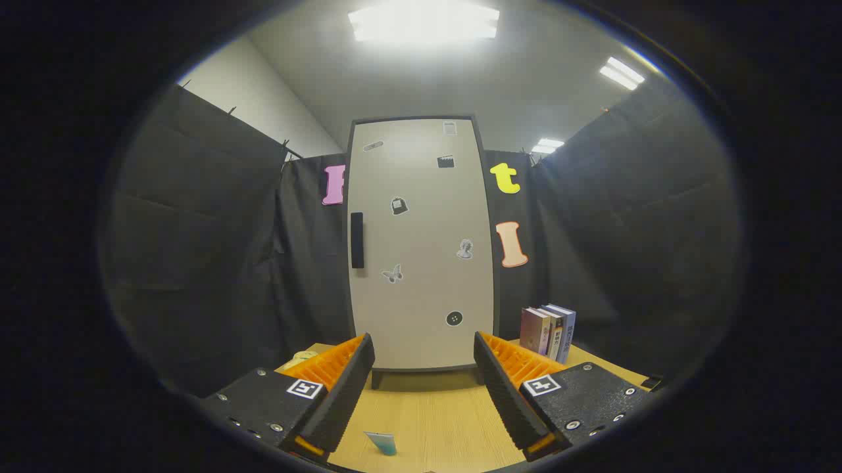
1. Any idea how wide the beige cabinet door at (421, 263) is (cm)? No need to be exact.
33
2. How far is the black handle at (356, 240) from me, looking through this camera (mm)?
477
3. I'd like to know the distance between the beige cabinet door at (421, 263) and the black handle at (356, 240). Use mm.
160
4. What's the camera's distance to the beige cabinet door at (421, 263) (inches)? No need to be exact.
19
